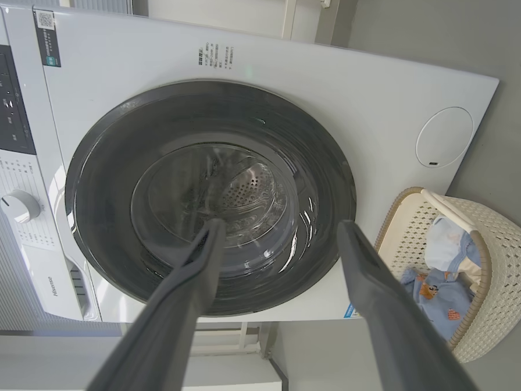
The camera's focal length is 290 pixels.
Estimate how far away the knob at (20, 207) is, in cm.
45.6
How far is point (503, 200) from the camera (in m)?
0.47
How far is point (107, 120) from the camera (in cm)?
38.6
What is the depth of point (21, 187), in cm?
46.5
